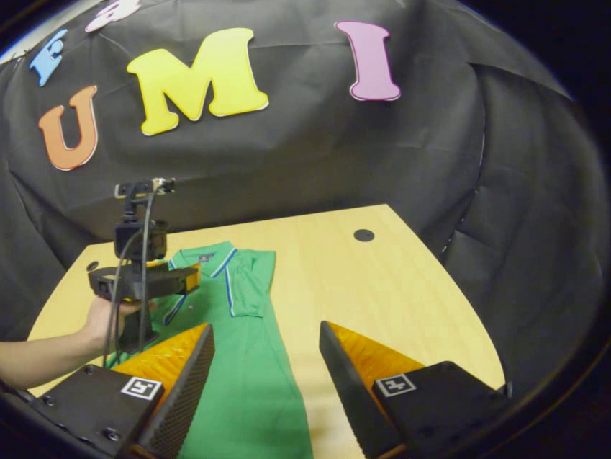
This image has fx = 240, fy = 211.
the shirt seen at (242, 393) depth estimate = 26 cm
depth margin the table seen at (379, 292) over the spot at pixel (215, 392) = 18 cm
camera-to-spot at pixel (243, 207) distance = 66 cm
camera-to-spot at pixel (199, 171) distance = 56 cm
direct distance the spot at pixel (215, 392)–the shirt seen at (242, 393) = 4 cm
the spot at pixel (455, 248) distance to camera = 86 cm
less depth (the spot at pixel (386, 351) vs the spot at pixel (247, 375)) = the spot at pixel (386, 351)
